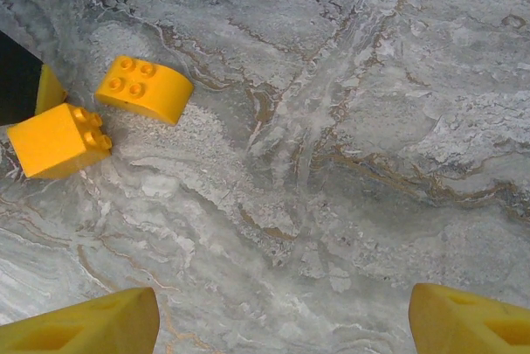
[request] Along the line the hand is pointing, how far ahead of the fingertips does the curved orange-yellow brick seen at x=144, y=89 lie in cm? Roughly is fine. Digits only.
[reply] 15
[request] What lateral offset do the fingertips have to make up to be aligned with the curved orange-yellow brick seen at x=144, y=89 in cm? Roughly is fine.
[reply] 9 left
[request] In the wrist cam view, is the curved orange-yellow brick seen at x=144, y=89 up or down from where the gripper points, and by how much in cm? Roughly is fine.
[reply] 3 up
